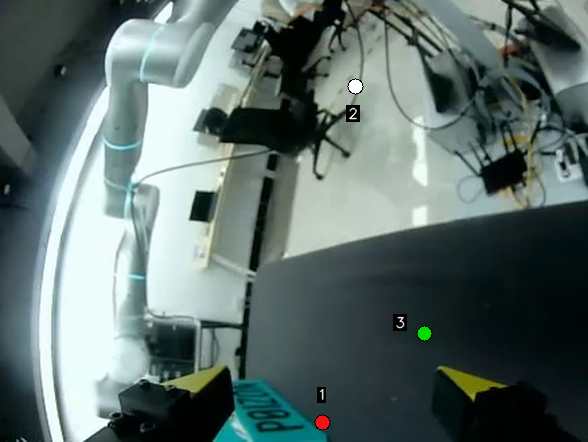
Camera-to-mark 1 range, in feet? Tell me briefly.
Looks like 1.6 ft.

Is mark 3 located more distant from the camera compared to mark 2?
no

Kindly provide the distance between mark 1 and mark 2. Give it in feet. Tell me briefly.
8.3 ft

